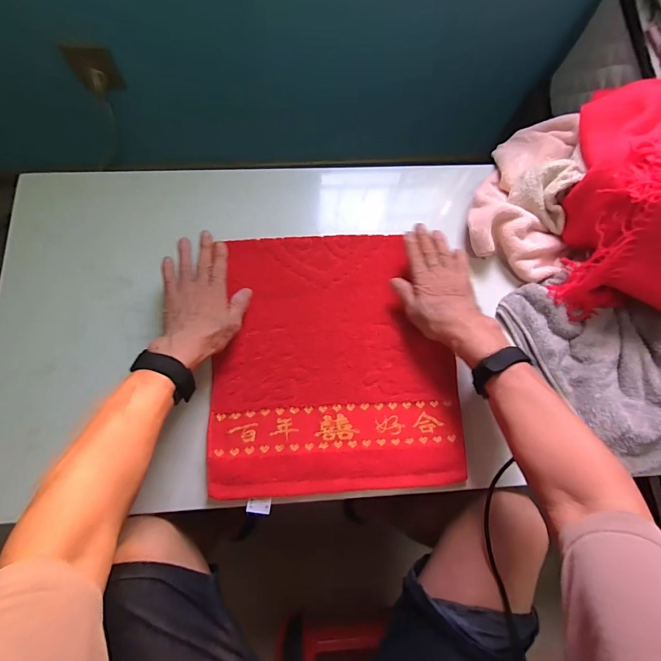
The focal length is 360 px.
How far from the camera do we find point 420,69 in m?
1.03

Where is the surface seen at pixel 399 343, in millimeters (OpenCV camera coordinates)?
(97, 19, 499)

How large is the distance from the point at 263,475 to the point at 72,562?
0.22m

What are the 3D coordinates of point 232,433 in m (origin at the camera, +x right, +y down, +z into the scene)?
(-0.127, 0.134, 0.459)

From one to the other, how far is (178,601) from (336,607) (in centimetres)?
54.5

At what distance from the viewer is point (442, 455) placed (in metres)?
0.46

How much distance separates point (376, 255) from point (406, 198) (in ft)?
4.32

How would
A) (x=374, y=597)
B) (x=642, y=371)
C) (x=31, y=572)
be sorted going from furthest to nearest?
1. (x=374, y=597)
2. (x=642, y=371)
3. (x=31, y=572)

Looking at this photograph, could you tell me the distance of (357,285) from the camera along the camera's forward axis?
1.704 feet

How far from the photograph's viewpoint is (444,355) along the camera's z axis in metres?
0.50

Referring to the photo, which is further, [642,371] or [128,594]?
[642,371]

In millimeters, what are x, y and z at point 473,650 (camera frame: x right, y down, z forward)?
(165, 369, 406)

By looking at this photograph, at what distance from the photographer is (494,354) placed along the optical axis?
1.300 feet

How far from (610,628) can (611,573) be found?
0.03 metres

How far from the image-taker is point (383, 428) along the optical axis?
1.543 feet

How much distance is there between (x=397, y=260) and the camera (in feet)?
1.75

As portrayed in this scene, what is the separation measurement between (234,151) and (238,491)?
108.1cm

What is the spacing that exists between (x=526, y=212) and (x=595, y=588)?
0.45 m

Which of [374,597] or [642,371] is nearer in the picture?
[642,371]

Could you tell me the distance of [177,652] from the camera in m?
0.38

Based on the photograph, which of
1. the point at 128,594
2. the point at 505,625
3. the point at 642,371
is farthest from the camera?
the point at 642,371

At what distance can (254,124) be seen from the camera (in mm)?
1129
